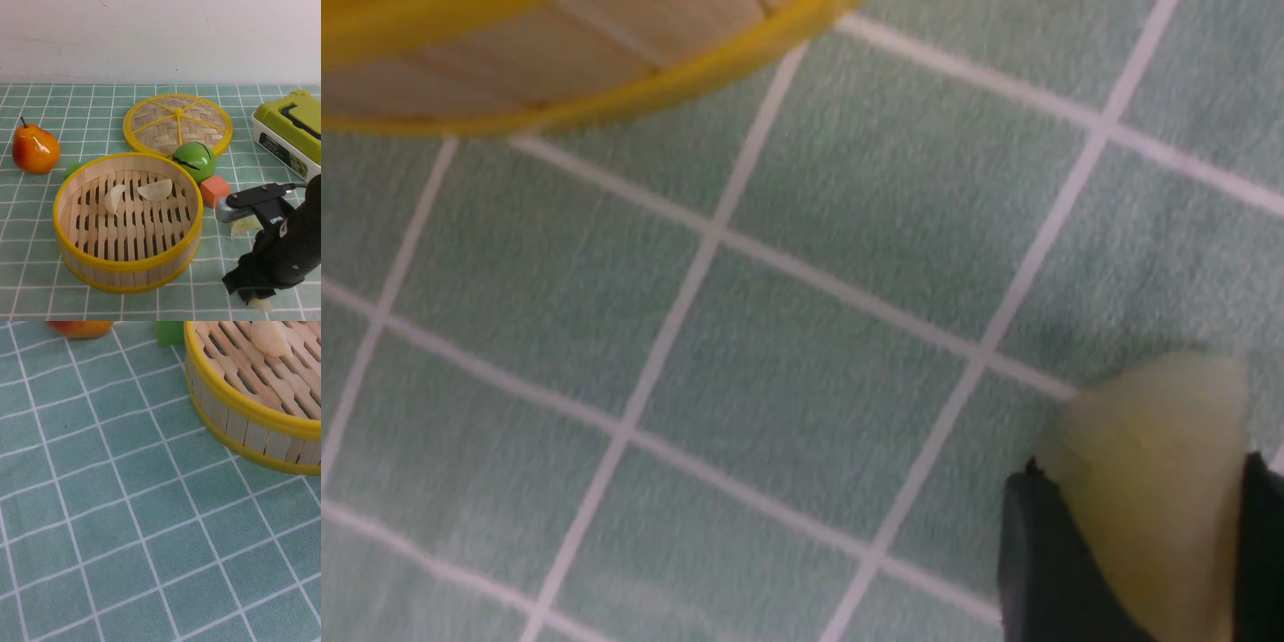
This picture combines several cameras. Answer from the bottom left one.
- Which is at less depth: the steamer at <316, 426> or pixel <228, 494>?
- The steamer at <316, 426>
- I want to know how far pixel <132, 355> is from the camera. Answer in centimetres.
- Approx. 41.8 centimetres
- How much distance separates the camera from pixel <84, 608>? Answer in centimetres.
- Approx. 29.9 centimetres
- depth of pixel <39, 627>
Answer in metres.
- Approx. 0.296 metres
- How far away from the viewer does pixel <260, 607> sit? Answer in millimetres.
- Approx. 285 millimetres
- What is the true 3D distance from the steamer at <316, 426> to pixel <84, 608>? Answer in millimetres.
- Approx. 213 millimetres
